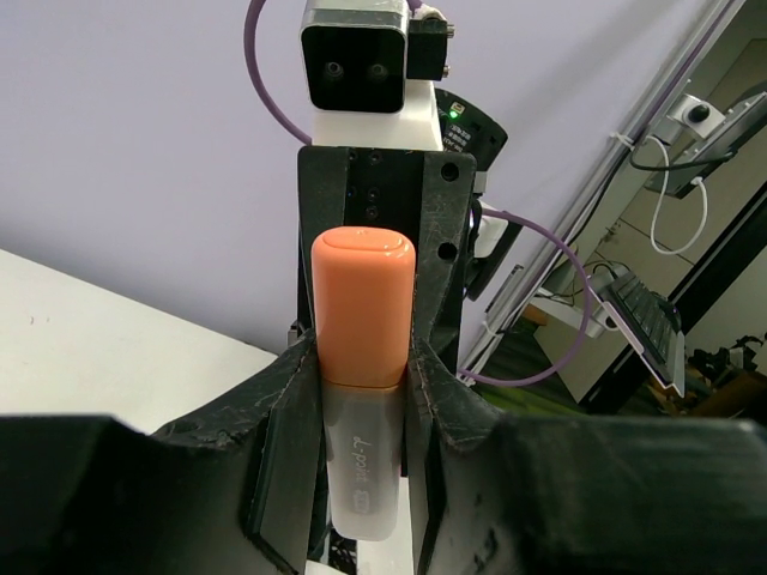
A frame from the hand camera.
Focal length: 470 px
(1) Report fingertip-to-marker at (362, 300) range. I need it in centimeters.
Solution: Around 4.2 cm, I'd say.
